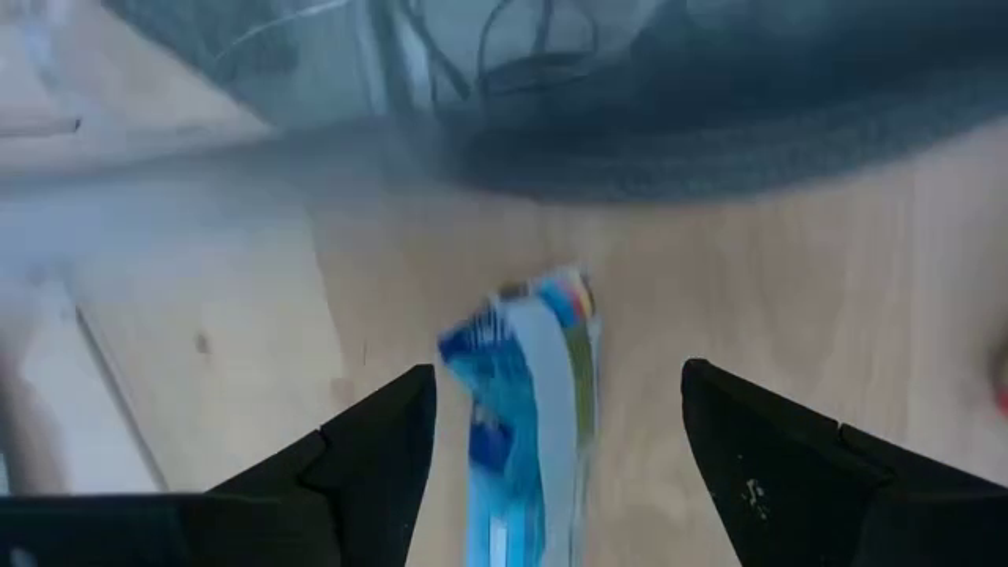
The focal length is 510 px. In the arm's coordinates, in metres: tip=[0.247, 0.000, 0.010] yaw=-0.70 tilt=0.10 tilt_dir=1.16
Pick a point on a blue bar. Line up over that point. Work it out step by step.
Blue bar: at (528, 418)
Spot straight below the gripper: (555, 376)
Gap right in the image ≈ -0.006 m
Gap up in the image ≈ -0.009 m
Image right, in the arm's axes = (cos(yaw), sin(yaw)) = (cos(-0.70), sin(-0.70)) = (0.765, -0.644)
Image up, in the arm's axes = (-sin(yaw), cos(yaw)) = (0.644, 0.765)
Move = gap right × image right + gap up × image up = -0.006 × (0.765, -0.644) + (-0.009) × (0.644, 0.765) = (-0.010, -0.003) m
Target = tip + move = (0.247, 0.000) + (-0.010, -0.003) = (0.237, -0.003) m
Distance to move = √((-0.010)² + (-0.003)²) = 0.010 m
Lined up to begin with (within 0.02 m)? 0.010 < 0.02, so yes
